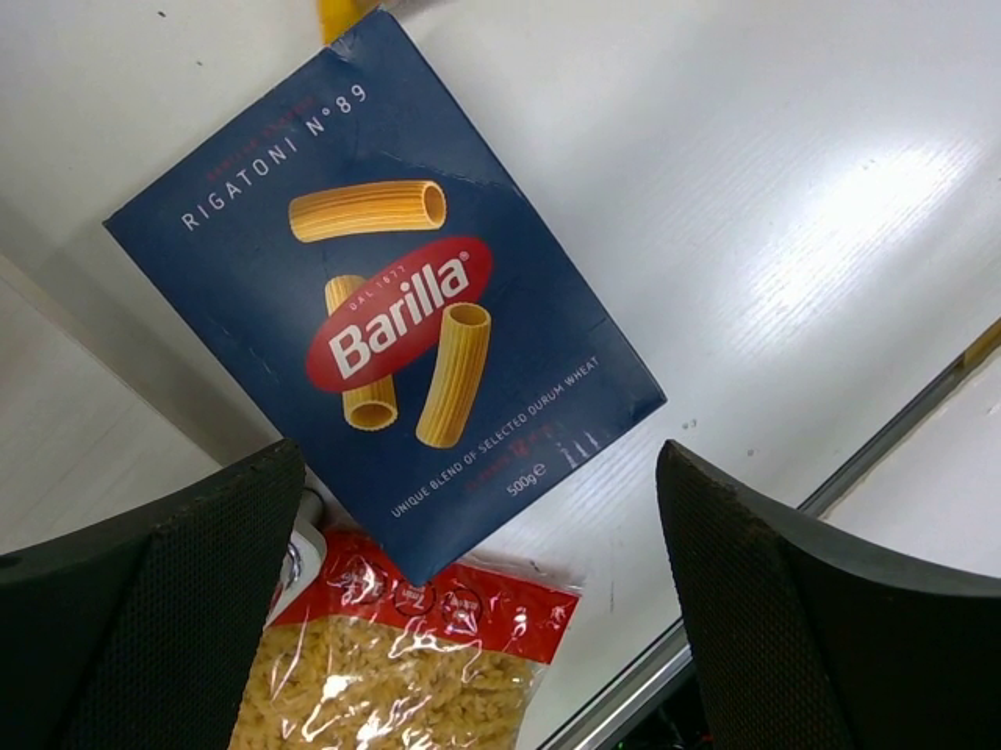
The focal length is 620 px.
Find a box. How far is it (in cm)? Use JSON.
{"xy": [346, 242], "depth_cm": 24.0}
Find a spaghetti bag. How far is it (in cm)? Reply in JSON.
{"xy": [373, 663], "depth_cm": 31.3}
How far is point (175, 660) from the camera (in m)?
0.090
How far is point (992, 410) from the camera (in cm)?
35.0
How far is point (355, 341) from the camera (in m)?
0.245
